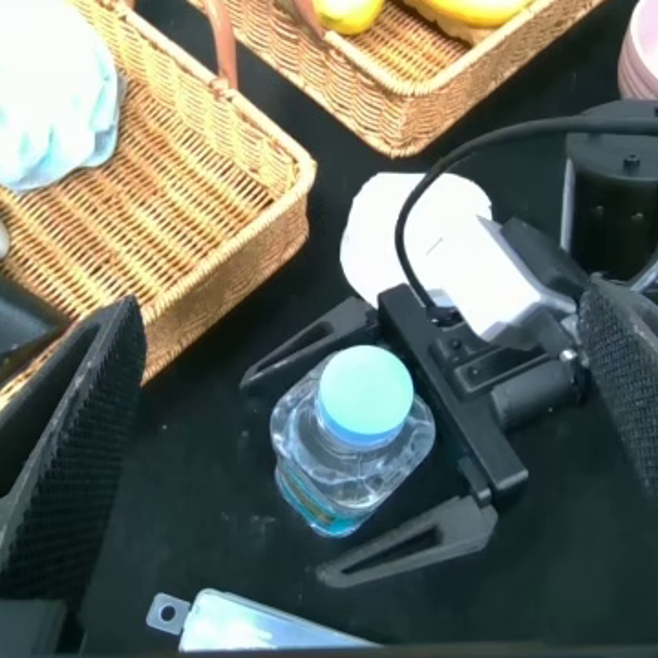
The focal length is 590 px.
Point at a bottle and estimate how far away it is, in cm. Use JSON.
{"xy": [351, 426], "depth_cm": 19.2}
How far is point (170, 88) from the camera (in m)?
0.411
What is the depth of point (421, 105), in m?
0.410
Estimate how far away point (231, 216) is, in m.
0.402
